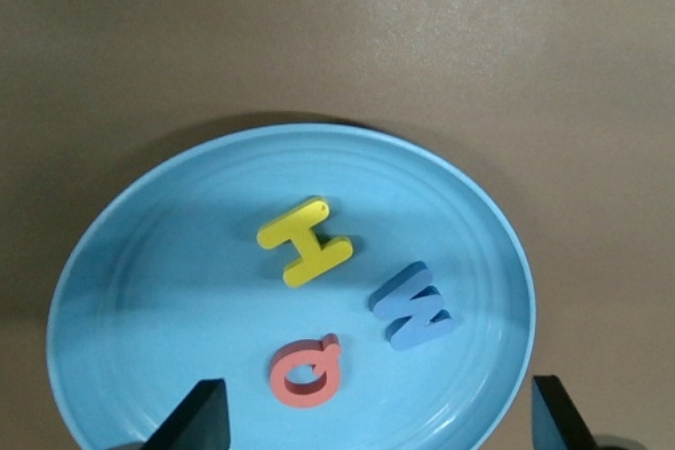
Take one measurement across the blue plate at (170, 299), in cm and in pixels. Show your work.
True size: about 19.2 cm
Edge pixels: (50, 319), (534, 319)
Size in pixels = 534 - 50 = 484 px
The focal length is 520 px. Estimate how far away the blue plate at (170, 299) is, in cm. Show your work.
Depth = focal length * true size / size in pixels = 520 * 19.2 / 484 = 20.6 cm
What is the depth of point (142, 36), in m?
0.187
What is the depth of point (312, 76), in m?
0.204
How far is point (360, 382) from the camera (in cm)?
25.1
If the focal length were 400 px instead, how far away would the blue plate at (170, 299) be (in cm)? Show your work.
Depth = focal length * true size / size in pixels = 400 * 19.2 / 484 = 15.9 cm
